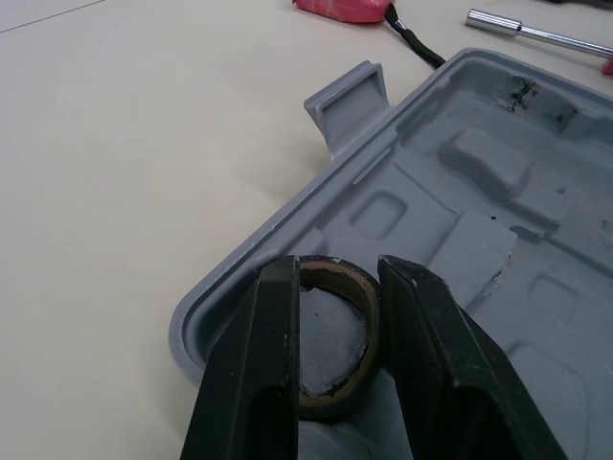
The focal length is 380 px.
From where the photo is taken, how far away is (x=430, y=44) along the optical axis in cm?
22.9

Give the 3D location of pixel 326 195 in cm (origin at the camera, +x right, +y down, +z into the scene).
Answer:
(0.6, -1.2, 12.4)

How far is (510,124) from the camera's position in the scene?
0.576 ft

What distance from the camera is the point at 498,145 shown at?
0.465 feet

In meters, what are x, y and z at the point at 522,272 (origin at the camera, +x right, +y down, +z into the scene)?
(0.070, 0.013, 0.122)

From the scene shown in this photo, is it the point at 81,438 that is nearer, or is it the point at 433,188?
the point at 81,438

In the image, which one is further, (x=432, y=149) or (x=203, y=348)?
(x=432, y=149)

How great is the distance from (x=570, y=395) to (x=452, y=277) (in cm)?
4.1

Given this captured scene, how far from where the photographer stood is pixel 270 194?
0.468 feet

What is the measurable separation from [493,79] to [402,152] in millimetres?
75

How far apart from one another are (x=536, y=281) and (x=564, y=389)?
3.4cm

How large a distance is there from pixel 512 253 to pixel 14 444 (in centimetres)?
15.0

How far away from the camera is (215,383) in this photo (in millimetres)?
60

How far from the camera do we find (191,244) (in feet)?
0.408

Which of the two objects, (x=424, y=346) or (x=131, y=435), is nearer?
(x=424, y=346)

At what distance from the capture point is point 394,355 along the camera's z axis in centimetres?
8.8

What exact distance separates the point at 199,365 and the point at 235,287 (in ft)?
0.077

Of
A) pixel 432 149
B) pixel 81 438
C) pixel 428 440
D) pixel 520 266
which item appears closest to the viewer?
pixel 428 440

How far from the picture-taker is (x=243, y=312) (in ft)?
0.246

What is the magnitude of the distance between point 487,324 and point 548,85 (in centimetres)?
12.7

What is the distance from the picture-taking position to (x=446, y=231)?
12.6 cm

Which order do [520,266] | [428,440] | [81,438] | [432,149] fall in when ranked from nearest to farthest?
[428,440] → [81,438] → [520,266] → [432,149]

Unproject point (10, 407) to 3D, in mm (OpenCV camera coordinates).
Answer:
(-74, 43, 91)
